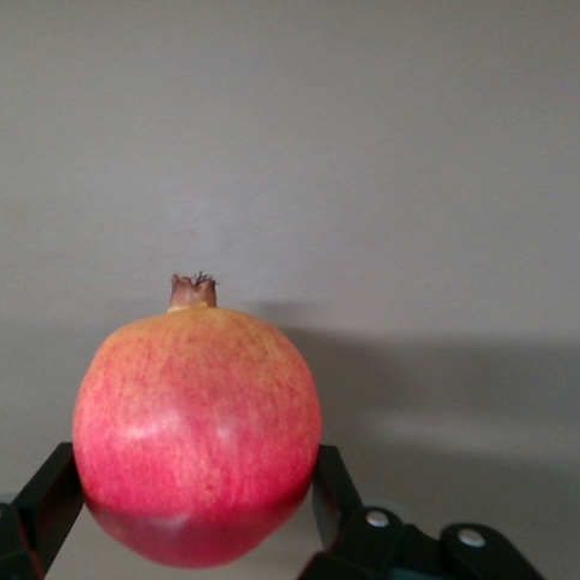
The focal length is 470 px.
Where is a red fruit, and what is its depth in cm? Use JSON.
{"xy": [198, 411], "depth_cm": 11.5}
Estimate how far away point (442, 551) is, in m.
0.102
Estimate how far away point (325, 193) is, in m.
0.219
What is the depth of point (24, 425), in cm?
25.2
